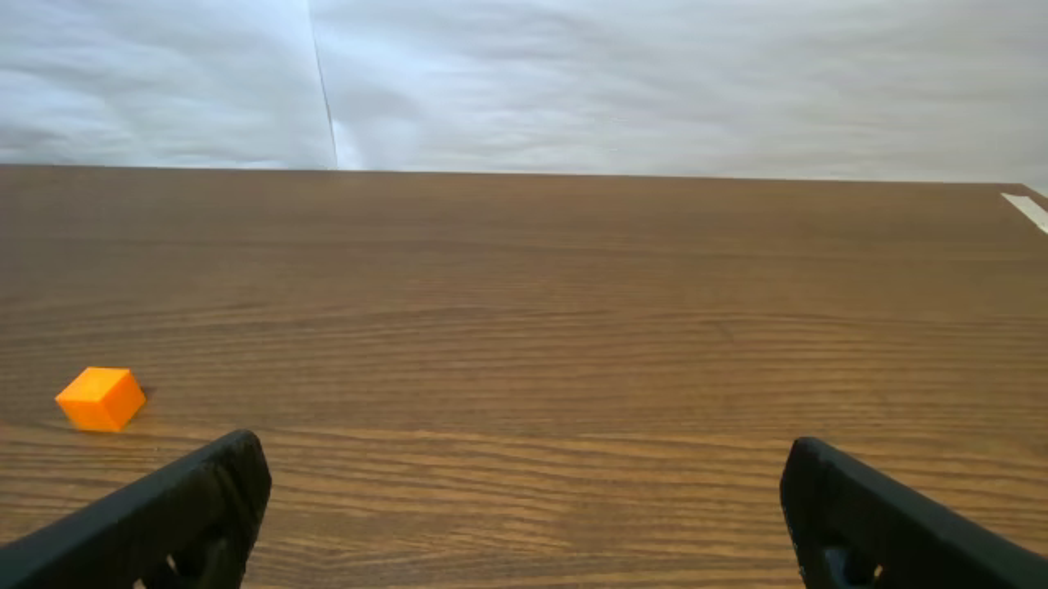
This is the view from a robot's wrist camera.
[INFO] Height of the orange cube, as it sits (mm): 27
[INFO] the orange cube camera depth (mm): 298
